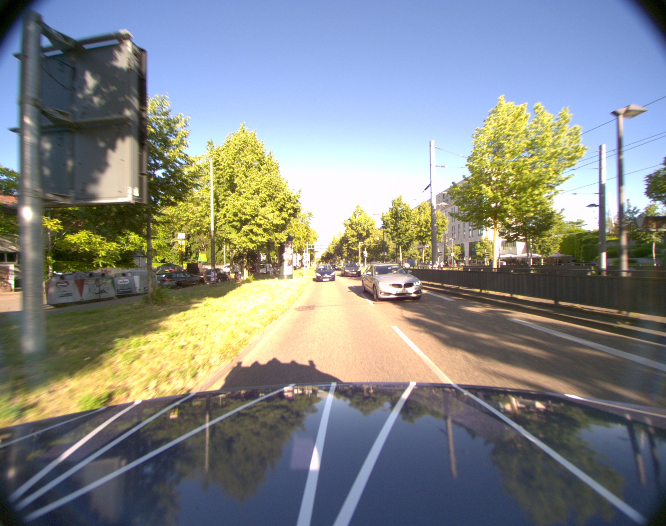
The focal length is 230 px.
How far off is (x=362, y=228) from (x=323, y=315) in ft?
101

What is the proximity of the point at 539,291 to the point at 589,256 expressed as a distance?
50.0 m

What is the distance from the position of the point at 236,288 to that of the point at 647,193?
23490 millimetres

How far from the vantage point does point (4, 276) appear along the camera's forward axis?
57.0ft

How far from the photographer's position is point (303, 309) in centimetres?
921

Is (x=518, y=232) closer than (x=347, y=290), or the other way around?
(x=347, y=290)

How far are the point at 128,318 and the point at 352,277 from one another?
2030 centimetres

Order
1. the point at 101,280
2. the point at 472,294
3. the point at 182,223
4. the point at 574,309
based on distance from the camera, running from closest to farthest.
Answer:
the point at 574,309 → the point at 472,294 → the point at 101,280 → the point at 182,223

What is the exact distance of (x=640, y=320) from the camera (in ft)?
15.3

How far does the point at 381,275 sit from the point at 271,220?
782 centimetres

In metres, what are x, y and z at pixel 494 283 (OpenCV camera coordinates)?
(5.82, 0.66, 8.50)

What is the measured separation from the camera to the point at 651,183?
484 inches

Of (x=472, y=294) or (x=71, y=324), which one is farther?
(x=472, y=294)

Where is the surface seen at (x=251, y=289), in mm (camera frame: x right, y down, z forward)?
(-4943, 1433, 13883)

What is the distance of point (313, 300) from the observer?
11.1m

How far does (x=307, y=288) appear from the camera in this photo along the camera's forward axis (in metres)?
15.2

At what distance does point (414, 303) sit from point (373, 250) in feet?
211

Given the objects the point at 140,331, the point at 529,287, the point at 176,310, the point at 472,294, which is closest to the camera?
the point at 140,331

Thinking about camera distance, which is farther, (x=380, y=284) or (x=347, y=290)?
(x=347, y=290)

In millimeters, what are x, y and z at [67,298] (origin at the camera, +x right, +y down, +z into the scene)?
(-11418, 1400, 10006)

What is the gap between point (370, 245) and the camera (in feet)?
235

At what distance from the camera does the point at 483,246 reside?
41.1 metres

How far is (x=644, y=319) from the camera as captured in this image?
462 centimetres
